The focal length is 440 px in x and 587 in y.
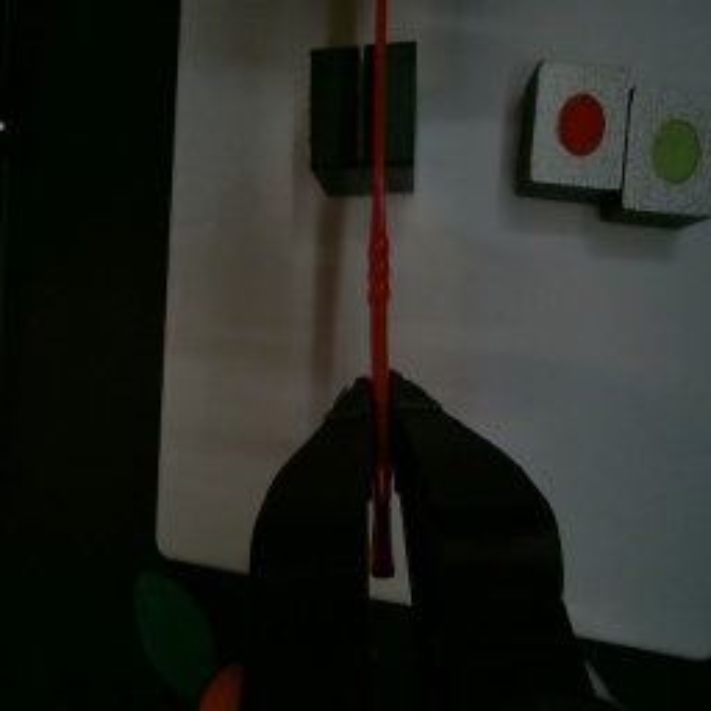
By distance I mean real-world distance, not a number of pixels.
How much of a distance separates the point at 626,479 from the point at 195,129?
0.240 meters

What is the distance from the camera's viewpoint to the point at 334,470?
0.089m

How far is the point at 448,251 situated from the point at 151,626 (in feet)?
0.685

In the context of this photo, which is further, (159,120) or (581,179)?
(159,120)

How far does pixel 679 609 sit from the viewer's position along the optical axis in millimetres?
195

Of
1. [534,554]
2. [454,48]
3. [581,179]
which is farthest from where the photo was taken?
[454,48]

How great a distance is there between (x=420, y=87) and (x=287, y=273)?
0.297ft

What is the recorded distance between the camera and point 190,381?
221 mm

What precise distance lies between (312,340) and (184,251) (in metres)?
0.074

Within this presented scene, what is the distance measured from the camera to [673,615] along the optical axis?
19.5cm

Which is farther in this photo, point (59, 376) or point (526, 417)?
point (59, 376)

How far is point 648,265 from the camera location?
191mm

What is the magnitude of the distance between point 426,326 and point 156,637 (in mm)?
185

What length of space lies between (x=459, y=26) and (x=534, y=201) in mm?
69

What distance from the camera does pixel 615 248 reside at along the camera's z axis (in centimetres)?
19.3

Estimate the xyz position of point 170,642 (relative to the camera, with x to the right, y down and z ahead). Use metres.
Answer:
(-0.098, 0.112, 0.225)

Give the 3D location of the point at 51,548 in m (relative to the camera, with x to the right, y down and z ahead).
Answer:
(-0.169, 0.079, 0.237)

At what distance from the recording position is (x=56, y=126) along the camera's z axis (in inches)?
8.92

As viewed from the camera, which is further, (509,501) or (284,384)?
(284,384)

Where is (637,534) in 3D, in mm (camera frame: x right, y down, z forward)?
(127, 61, 196)

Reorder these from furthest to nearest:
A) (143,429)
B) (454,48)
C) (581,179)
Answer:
1. (143,429)
2. (454,48)
3. (581,179)

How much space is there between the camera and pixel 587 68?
0.174 metres

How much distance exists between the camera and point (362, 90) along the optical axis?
17.1 cm
